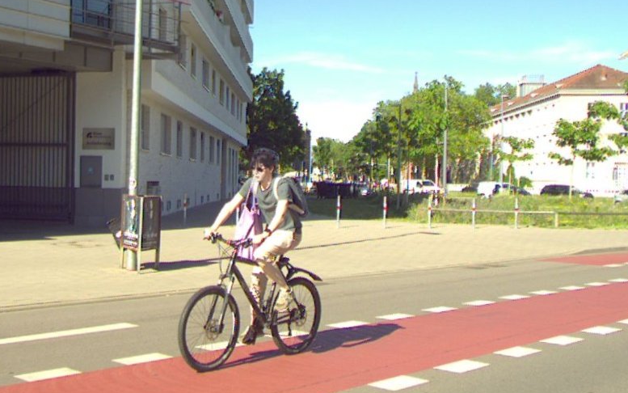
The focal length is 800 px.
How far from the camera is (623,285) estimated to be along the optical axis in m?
14.0

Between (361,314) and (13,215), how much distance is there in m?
15.6

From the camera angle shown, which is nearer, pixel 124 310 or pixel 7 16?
pixel 124 310

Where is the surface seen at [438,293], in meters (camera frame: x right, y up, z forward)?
(1.75, -1.36, 12.41)

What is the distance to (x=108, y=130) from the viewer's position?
22233mm

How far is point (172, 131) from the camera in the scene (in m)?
29.7

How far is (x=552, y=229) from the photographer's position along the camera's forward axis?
26561 mm

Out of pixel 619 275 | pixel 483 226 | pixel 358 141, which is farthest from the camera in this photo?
pixel 358 141

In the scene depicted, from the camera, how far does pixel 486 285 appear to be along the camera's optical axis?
1357cm

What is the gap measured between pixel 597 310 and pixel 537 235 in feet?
43.9

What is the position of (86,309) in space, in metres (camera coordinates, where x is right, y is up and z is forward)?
(-2.81, -1.35, 9.62)

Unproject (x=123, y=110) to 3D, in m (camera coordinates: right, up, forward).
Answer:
(-5.40, 2.35, 22.20)

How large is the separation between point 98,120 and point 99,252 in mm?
8134

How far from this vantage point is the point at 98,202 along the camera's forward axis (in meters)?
22.3

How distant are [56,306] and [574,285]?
8429 millimetres

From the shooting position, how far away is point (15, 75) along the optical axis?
22.4 metres

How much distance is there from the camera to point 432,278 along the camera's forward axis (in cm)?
1440

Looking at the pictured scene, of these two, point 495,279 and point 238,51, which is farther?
point 238,51

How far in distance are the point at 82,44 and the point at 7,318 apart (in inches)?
547

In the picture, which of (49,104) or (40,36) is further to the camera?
(49,104)

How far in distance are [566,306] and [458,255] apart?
7.49m

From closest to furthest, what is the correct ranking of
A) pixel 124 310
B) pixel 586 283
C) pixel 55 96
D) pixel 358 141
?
1. pixel 124 310
2. pixel 586 283
3. pixel 55 96
4. pixel 358 141

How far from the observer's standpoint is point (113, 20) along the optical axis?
19779mm
